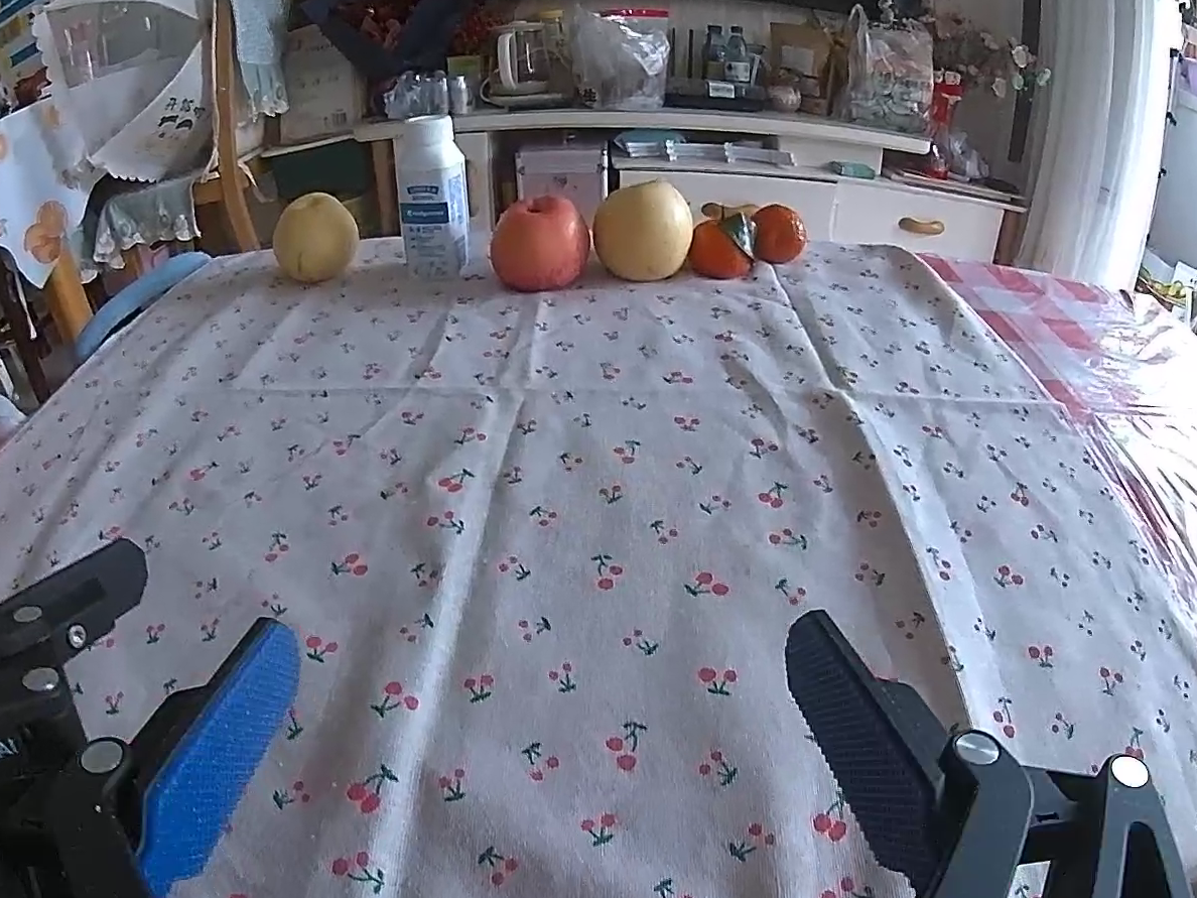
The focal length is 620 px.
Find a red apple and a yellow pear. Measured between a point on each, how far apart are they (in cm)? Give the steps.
Red apple: at (541, 243), depth ≈ 43.8 cm
Yellow pear: at (314, 238), depth ≈ 49.0 cm
Gap in the image plane ≈ 20.0 cm
Depth gap = 49.0 - 43.8 = 5.2 cm
Distance = sqrt(gap in the image plane^2 + depth gap^2) = sqrt(20.0^2 + 5.2^2) = 20.7 cm
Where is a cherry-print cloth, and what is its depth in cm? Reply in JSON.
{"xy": [564, 490], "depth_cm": 29.2}
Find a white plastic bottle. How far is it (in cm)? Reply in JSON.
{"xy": [433, 198], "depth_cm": 45.6}
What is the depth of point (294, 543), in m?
0.271
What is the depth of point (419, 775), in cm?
18.3
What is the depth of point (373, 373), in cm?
38.9
